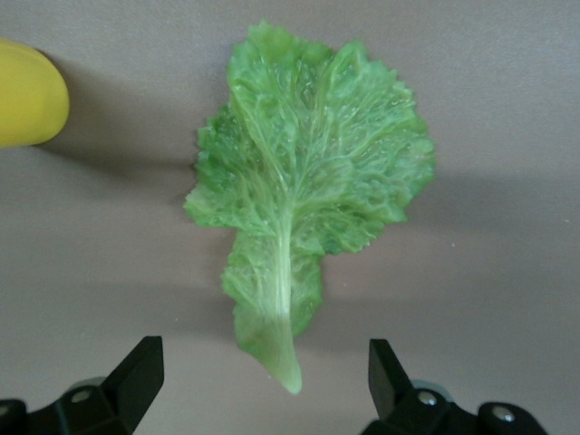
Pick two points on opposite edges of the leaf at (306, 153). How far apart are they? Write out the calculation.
Actual size ≈ 13.9 cm
Endpoints: (223, 289), (367, 57)
Apparent size = √((367 − 223)² + (289 − 57)²) = 273 px
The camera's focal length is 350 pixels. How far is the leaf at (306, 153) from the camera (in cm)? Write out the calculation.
Distance = focal length × actual size ÷ apparent size = 350 × 13.9 ÷ 273 = 17.8 cm
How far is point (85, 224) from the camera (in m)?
0.20
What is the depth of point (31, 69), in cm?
15.2
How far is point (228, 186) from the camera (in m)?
0.18
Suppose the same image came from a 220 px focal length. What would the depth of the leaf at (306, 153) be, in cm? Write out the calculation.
Distance = focal length × actual size ÷ apparent size = 220 × 13.9 ÷ 273 = 11.2 cm
